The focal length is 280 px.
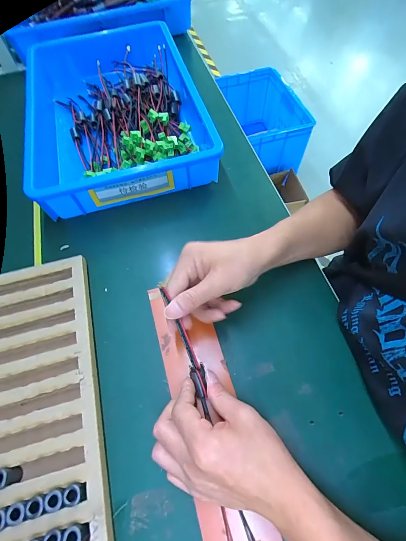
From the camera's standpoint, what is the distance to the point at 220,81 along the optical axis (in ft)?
3.573

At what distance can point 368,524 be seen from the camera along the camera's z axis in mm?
275

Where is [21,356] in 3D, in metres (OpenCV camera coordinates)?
(-0.229, 0.109, 0.358)

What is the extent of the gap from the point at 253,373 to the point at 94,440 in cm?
18.9

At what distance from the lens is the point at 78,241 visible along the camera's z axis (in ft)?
1.479

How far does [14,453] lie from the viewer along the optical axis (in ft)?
0.973

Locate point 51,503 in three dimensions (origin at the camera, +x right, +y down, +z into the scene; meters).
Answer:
(-0.144, 0.221, 0.269)

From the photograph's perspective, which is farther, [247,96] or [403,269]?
[247,96]

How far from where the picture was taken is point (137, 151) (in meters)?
0.472

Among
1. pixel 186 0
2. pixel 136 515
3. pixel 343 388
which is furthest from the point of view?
pixel 186 0

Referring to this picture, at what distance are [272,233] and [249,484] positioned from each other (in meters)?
0.253

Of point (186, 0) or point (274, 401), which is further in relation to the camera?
point (186, 0)

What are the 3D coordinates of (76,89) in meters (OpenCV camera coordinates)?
(-0.282, -0.404, 0.632)

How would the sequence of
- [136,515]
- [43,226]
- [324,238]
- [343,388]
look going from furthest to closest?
[43,226], [324,238], [343,388], [136,515]

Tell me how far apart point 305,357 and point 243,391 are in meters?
0.089

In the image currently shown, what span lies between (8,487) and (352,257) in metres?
0.491

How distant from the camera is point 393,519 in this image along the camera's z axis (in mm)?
274

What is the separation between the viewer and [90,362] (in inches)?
13.27

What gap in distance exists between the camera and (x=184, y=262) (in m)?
0.308

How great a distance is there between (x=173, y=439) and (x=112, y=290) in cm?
21.7

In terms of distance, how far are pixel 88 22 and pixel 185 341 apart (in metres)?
0.781

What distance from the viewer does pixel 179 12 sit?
682 mm

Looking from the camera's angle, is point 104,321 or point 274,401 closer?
point 274,401
